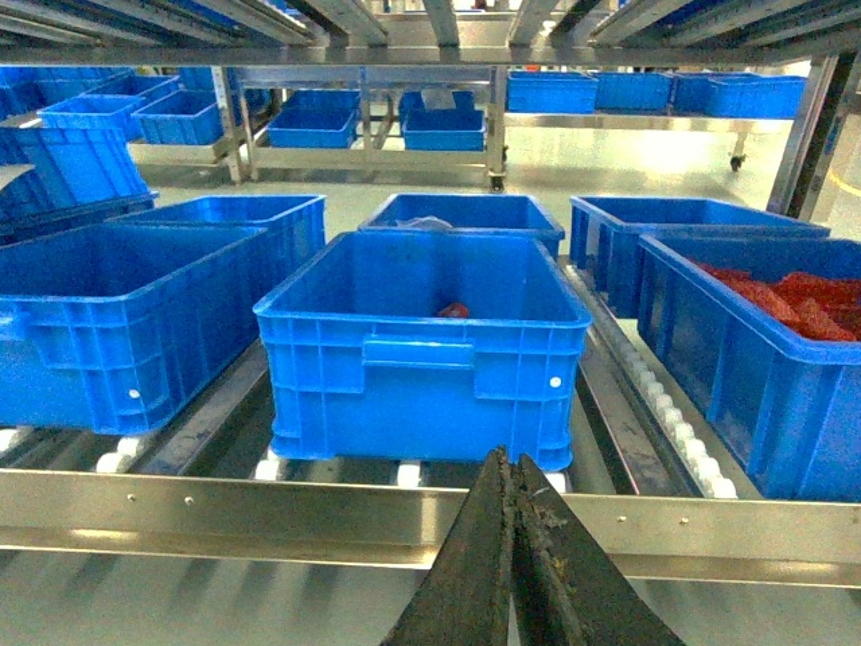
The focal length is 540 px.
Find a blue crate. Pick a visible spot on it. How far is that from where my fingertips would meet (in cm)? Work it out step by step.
Where the fingertips would meet: at (488, 455), depth ≈ 10.1 cm
Blue crate: at (378, 377), depth ≈ 52.2 cm
Forward = object depth - fingertip depth = 52.2 - 10.1 = 42.1 cm
Right of the fingertips ≈ -6.9 cm
Down from the fingertips ≈ 2.0 cm
Distance = √(forward² + right² + down²) = √(42.1² + (-6.9)² + 2.0²) = 42.7 cm
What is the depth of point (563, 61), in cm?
110.2
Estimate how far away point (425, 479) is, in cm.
56.2
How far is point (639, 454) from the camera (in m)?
0.556
